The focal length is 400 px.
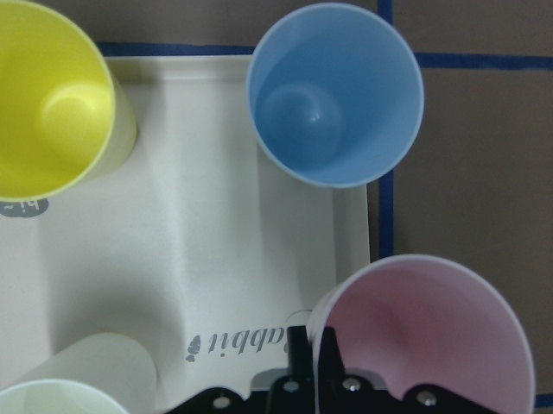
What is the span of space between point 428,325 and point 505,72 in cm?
18.8

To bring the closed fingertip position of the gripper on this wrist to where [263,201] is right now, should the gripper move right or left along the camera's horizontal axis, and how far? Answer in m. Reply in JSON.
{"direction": "left", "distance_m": 0.022}

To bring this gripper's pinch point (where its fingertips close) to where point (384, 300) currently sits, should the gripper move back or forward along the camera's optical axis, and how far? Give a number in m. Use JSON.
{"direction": "forward", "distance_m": 0.043}

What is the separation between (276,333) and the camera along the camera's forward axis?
0.845ft

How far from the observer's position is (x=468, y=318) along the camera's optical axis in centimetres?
16.9

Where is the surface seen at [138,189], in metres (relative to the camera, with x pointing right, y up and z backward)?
(-0.085, 0.012, -0.242)

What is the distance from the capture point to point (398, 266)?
0.569 ft

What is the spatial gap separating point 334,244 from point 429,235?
0.067m

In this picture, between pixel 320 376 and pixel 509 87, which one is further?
pixel 509 87

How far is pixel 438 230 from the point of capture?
271mm

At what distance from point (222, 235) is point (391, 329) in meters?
0.112

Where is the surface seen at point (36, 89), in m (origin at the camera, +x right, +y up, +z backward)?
(-0.131, 0.065, -0.215)

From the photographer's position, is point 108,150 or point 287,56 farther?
point 287,56

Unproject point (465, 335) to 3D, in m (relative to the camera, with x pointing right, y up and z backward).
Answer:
(0.080, -0.055, -0.172)

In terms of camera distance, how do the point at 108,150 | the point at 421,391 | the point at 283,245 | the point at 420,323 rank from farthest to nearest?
the point at 283,245 → the point at 420,323 → the point at 108,150 → the point at 421,391

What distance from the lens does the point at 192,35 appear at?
0.241 meters

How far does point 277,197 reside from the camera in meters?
0.252

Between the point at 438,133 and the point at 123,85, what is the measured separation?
0.661 feet

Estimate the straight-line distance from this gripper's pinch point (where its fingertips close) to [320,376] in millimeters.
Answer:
37

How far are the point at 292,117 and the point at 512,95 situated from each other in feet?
0.507

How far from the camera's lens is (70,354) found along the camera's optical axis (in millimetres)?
200

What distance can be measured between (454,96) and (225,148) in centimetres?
15.6

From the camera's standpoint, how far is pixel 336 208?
0.845 feet

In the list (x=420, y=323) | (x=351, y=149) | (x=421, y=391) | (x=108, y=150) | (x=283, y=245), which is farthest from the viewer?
(x=283, y=245)

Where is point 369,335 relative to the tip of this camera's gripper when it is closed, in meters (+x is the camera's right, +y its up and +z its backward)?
(0.035, -0.010, -0.050)

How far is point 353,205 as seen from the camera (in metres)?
0.259

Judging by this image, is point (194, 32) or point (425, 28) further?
point (425, 28)
